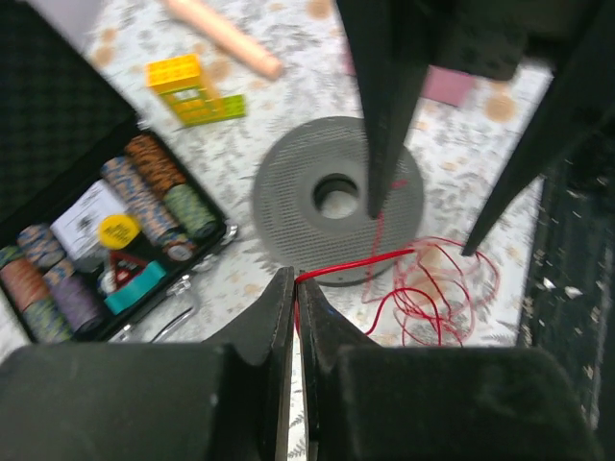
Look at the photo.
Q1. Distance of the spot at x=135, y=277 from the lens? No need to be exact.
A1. Roughly 49 centimetres

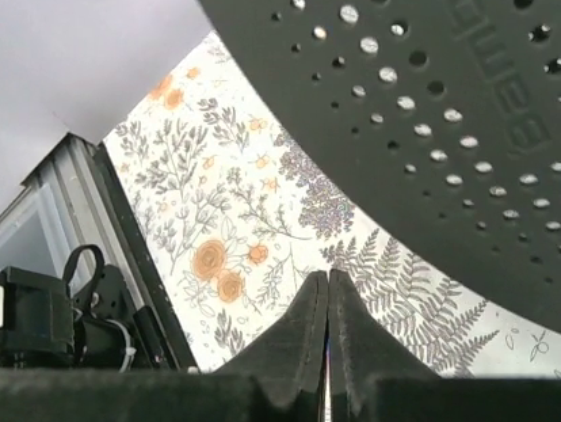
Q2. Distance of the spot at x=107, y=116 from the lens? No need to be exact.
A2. Roughly 72 centimetres

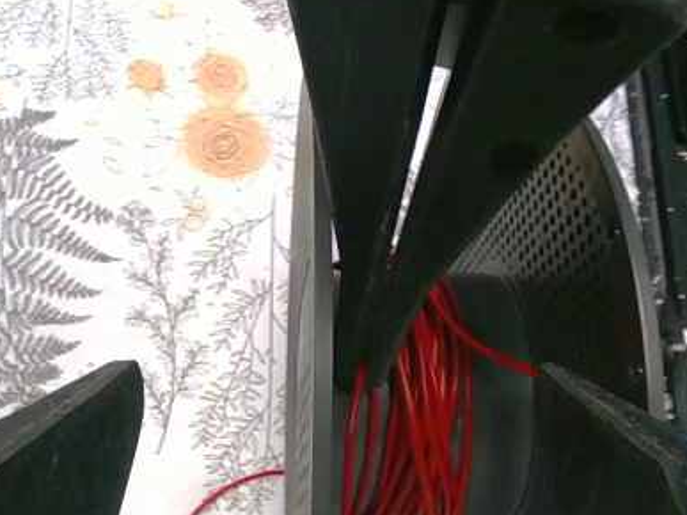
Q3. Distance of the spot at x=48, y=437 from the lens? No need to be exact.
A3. Roughly 10 centimetres

